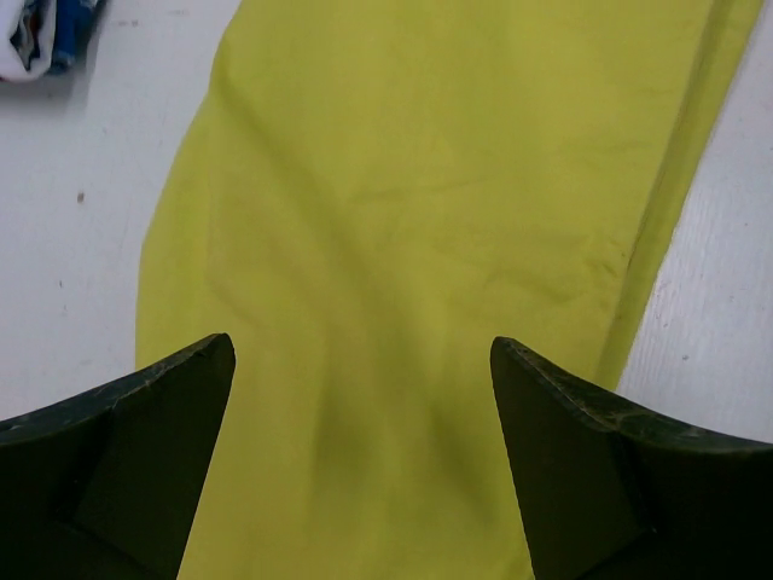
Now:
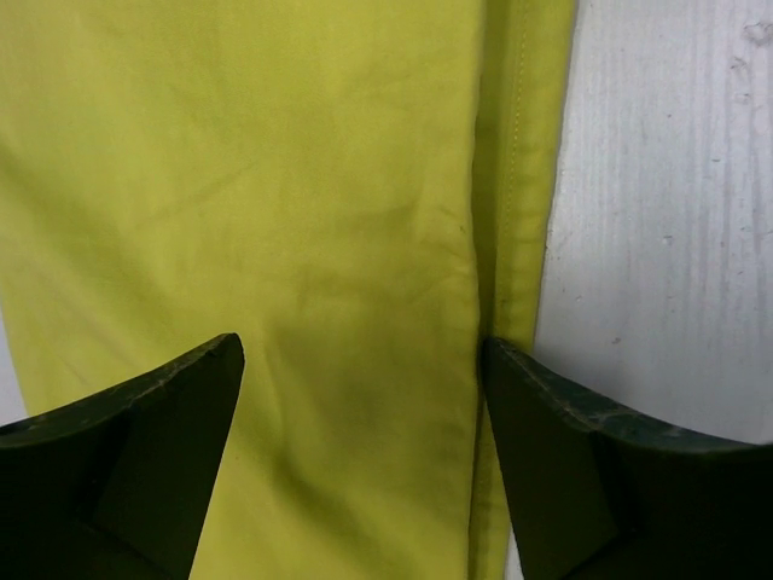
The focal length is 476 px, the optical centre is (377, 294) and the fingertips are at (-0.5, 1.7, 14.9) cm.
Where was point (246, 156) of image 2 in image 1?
[478, 171]
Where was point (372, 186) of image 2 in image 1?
[565, 215]
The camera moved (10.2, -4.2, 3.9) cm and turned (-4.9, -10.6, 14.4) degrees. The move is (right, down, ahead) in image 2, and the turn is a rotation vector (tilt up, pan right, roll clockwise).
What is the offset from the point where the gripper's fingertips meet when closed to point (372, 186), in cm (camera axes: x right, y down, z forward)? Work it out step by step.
Same point in image 1: (565, 215)
Lens distortion: small
Without the rotation = (565, 215) rotated by (4.9, 10.6, -14.4) degrees = (646, 101)
Parallax in x = 646 - 372 = 274 px
Pixels from centre = 646 - 377 = 269 px
Depth = (focal length × move right - pixels from centre × move ahead) / parallax = (476 × 10.2 - 269 × 3.9) / 274 = (4855.2 - 1049.1) / 274 = 3806.1 / 274 = 13.9 cm
Right of the camera = (x - centre x) × depth / focal length = (372 - 377) × 13.9 / 476 = -0.1 cm
Down from the camera = (y - centre y) × depth / focal length = (186 - 294) × 13.9 / 476 = -3.2 cm
Offset = (right, down, depth) - fingertips = (-0.1, -3.2, 13.9) - (-0.5, 1.7, 14.9) = (0.4, -4.9, -1.0) cm
Would the fingertips close on that exact spot? no
